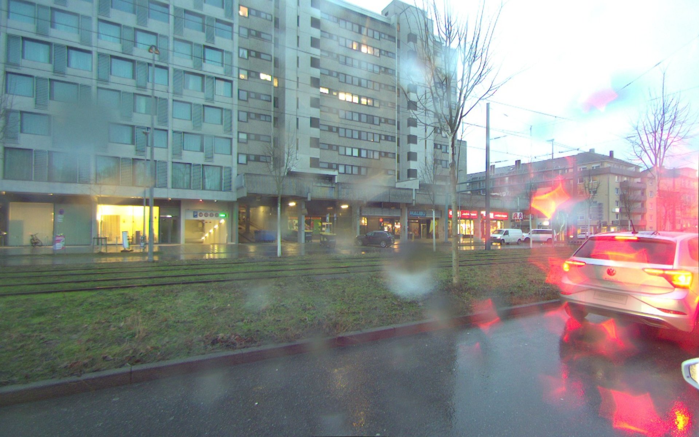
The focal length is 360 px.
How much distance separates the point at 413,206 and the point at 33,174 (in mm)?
39111

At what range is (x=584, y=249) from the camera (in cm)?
531

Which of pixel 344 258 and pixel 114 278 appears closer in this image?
pixel 114 278

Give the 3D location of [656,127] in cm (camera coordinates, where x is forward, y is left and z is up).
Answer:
(1215, -1031, 304)

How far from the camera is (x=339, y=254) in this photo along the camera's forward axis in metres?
16.3

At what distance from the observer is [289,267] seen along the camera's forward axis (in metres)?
10.6

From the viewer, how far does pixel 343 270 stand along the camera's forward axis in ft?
33.6

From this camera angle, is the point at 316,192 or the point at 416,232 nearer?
the point at 316,192

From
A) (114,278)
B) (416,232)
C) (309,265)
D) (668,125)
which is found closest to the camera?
(114,278)

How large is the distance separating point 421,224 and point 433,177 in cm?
3709

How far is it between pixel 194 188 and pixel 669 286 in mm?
35387

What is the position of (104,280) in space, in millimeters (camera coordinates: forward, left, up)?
(8113, 5598, -1302)

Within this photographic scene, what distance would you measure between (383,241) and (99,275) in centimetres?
2977

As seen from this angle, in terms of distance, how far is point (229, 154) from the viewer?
35.9 meters

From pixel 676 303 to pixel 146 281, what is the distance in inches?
364

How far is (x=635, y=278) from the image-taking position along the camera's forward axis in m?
4.81

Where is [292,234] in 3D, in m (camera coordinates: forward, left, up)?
(42.39, 7.05, -1.51)

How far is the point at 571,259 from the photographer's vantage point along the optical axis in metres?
5.53

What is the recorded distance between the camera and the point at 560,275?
18.3 feet

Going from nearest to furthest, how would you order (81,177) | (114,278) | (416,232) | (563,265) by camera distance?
1. (563,265)
2. (114,278)
3. (81,177)
4. (416,232)

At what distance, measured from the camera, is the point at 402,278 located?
8.91 metres

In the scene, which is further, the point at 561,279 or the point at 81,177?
the point at 81,177

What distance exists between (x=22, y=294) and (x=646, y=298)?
32.3 ft
